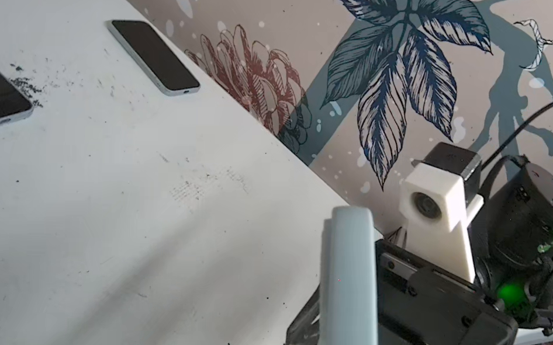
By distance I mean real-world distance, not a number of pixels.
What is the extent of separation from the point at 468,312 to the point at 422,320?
0.039m

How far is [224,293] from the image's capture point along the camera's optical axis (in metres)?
0.471

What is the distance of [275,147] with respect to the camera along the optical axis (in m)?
0.710

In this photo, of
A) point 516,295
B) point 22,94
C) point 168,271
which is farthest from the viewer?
point 22,94

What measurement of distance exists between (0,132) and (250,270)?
0.298m

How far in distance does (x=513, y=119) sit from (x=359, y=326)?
63.5 cm

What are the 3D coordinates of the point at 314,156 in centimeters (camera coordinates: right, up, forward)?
(8.1, 3.0, 78.6)

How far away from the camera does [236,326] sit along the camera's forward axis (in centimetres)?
45.1

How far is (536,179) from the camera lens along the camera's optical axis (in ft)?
0.887

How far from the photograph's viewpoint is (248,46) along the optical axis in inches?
29.83

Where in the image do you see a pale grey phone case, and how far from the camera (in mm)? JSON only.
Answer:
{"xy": [352, 331], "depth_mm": 76}

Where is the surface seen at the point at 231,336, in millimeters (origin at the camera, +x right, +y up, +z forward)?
(-46, -168, 440)

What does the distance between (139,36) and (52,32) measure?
0.120m

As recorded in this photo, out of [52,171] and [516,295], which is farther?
[52,171]

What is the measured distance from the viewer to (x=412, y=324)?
26.2 cm

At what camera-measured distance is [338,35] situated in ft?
2.185

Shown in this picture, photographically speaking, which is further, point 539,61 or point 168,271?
point 539,61

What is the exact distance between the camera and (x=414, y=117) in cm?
65.9
